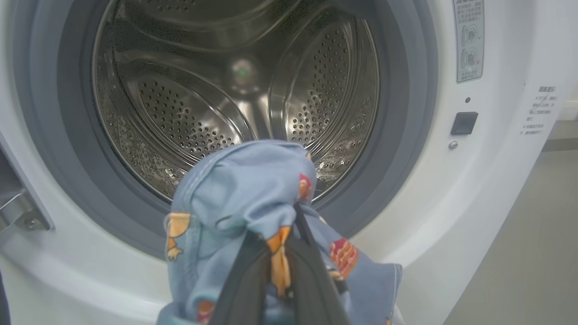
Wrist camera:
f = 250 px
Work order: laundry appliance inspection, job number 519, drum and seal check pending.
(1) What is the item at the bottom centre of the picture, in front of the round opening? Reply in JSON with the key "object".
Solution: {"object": "light blue cloth with a colourful print"}
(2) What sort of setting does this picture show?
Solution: It shows a close-up of the front of a white front-loading washing machine, apparently indoors.
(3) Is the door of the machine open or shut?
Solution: The door is open, leaving the drum exposed.
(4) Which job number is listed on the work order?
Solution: The work order lists job number 519.
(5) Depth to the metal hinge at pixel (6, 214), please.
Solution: 187 millimeters
